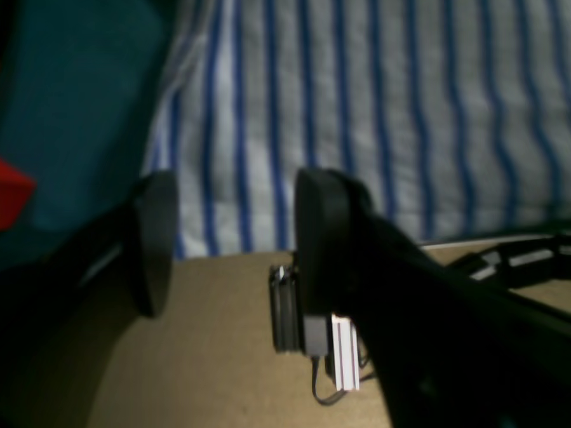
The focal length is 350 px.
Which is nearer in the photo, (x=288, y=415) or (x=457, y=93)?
(x=457, y=93)

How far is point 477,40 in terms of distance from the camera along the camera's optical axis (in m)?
0.182

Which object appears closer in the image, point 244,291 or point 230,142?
point 230,142

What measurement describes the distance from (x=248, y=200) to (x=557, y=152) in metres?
0.153

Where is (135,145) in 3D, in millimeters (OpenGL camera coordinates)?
(-78, 35, -173)

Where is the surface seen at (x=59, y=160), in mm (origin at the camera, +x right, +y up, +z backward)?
(-119, 28, -170)

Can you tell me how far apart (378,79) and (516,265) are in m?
1.006

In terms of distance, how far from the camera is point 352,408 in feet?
3.178

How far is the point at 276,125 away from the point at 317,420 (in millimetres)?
1006

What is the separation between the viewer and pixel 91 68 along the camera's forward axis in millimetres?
170

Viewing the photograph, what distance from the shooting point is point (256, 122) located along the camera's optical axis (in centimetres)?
17.4

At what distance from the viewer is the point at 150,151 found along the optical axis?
155mm

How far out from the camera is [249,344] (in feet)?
3.066

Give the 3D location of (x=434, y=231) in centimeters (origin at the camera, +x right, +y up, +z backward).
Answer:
(7.4, -0.9, -18.3)

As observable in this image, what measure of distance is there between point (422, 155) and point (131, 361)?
3.233ft

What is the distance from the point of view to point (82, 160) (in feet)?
0.561

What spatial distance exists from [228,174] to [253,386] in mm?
918

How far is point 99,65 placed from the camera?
170 millimetres

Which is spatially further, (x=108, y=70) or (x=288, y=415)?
(x=288, y=415)

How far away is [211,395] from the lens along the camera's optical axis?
93.2cm

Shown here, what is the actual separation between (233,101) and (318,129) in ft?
0.147
